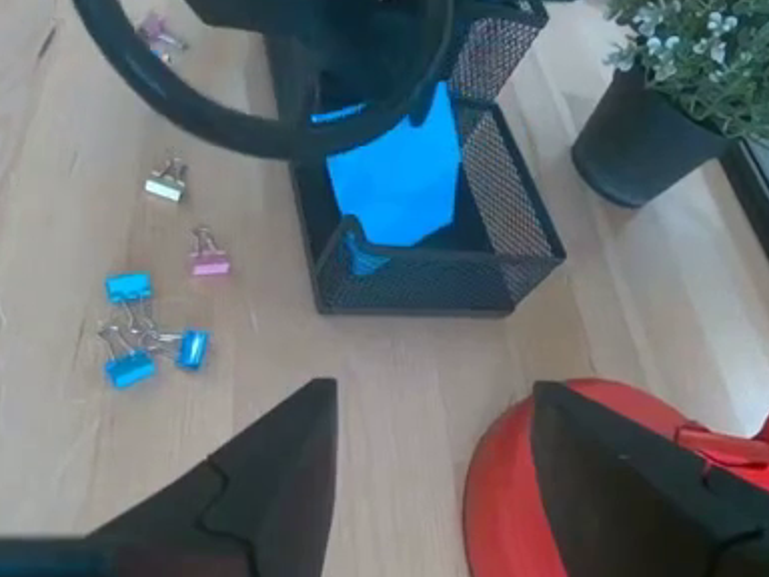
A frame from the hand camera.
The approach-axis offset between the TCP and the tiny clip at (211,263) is 177 millimetres.
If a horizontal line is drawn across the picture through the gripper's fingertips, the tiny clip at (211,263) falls above it.
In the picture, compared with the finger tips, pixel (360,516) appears lower.
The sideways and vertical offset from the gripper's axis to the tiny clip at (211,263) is 79 millimetres left and 24 millimetres down.
